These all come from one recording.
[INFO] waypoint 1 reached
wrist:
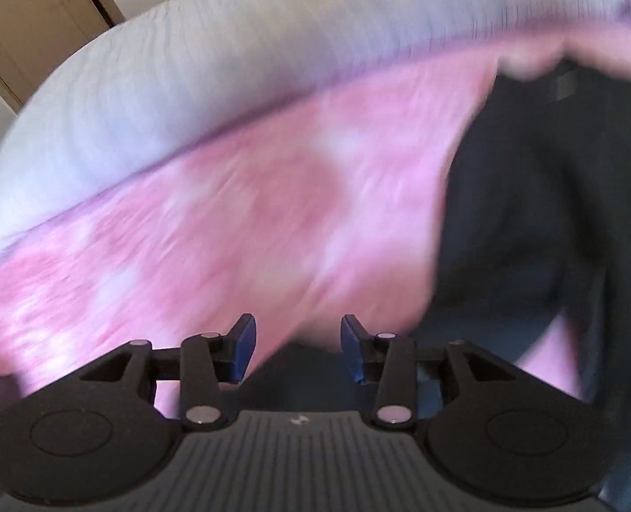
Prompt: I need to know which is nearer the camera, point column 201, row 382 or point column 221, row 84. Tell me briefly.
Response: Point column 201, row 382 sits closer.

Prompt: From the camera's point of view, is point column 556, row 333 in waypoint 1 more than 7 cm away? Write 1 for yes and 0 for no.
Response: 1

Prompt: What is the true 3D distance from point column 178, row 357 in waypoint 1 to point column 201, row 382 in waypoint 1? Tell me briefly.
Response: Around 2.5 cm.

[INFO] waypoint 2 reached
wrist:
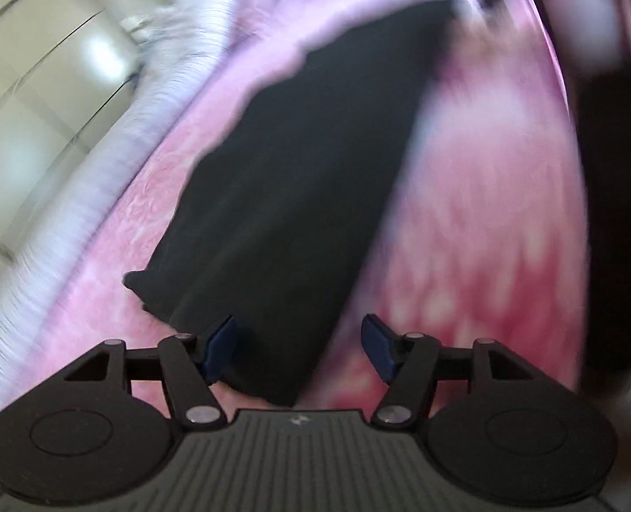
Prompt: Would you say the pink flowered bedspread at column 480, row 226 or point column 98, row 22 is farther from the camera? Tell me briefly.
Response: Point column 98, row 22, by depth.

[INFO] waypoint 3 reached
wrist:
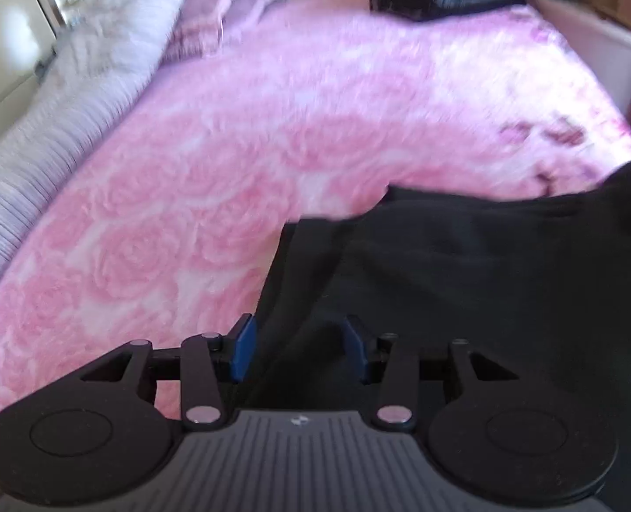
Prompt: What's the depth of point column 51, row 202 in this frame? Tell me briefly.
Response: Depth: 42.8 cm.

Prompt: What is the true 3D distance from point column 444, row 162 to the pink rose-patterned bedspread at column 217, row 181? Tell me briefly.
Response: Approximately 24.6 cm.

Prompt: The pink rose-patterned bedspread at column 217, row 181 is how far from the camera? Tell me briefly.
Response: Somewhere near 35.3 cm.

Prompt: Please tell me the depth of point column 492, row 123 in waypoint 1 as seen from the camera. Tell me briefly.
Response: Maybe 25.9 cm.

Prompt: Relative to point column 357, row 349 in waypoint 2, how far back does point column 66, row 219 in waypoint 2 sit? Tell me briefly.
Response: Something like 40.9 cm.

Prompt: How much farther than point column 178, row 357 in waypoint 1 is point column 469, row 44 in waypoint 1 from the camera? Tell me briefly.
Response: Close to 25.3 cm.

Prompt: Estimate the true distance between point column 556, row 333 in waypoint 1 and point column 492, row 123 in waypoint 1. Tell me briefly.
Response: Roughly 19.8 cm in a straight line.

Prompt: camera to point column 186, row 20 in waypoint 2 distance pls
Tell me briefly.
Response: That's 96.6 cm.

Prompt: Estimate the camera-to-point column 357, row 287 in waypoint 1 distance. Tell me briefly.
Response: I'd say 23.1 cm.

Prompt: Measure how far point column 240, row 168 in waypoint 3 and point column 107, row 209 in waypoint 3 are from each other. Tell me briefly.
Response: Estimated: 20.9 cm.

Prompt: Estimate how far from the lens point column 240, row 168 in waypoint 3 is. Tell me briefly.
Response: Estimated at 35.8 cm.

